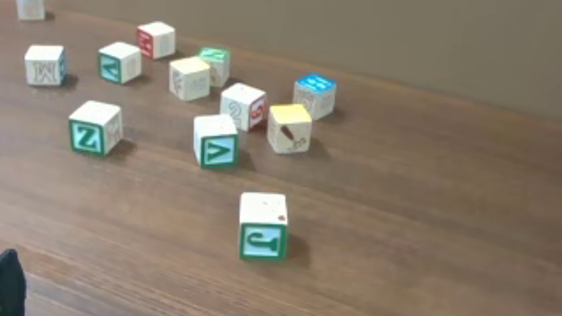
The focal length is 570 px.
More than 8 cm wide: is that true of the cream cube at <97, 117>?
a: No b: Yes
a
What's the z-distance of the neighbour cube at <242, 97> from the camera?
a: 85.0 cm b: 144.1 cm c: 244.1 cm d: 50.2 cm
d
What depth would a depth sensor at the camera report for the cream cube at <97, 117>?
a: 26.3 cm b: 44.6 cm
b
